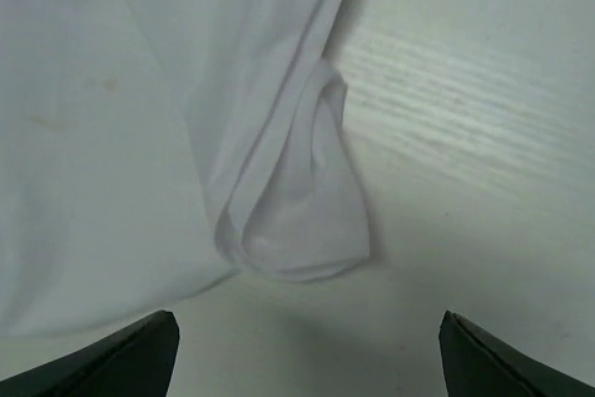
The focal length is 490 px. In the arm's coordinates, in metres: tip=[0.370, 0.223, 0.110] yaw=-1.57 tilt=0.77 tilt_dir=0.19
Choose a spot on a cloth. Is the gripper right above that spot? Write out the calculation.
Cloth: at (134, 117)
Going straight down, the gripper lands at: (350, 277)
Gap right in the image ≈ -0.109 m
Gap up in the image ≈ 0.078 m
Image right, in the arm's axes = (cos(yaw), sin(yaw)) = (cos(-1.57), sin(-1.57)) = (0.001, -1.000)
Image up, in the arm's axes = (-sin(yaw), cos(yaw)) = (1.000, 0.001)
Move = gap right * image right + gap up * image up = -0.109 * (0.001, -1.000) + 0.078 * (1.000, 0.001) = (0.078, 0.109) m
Target = tip + move = (0.370, 0.223) + (0.078, 0.109) = (0.448, 0.332) m
Distance to move = sqrt(0.078^2 + 0.109^2) = 0.134 m
Lined up (within 0.02 m)? 0.134 >= 0.02, so no
